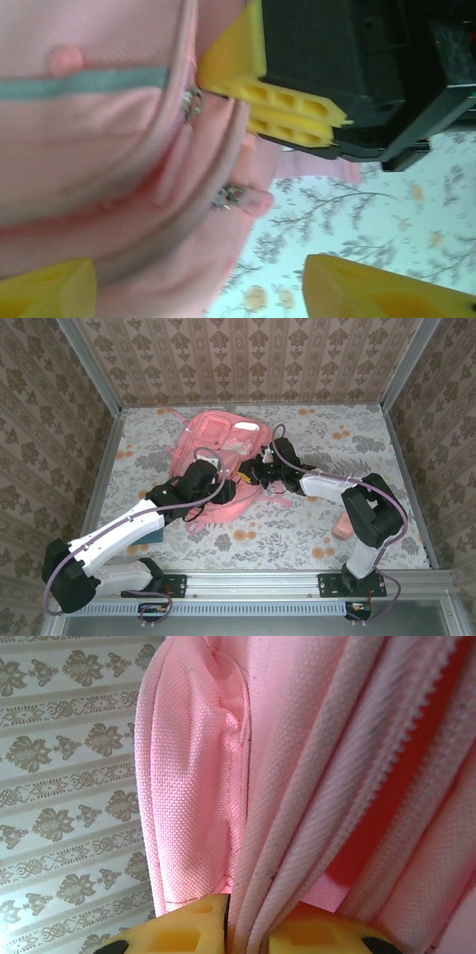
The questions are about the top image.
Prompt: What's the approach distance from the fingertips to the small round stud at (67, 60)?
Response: 81 millimeters

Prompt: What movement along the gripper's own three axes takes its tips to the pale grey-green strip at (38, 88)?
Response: left 68 millimeters / up 29 millimeters / forward 74 millimeters

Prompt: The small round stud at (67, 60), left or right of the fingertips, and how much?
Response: left 56 millimeters

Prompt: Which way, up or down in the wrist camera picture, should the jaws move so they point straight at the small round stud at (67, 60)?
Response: up

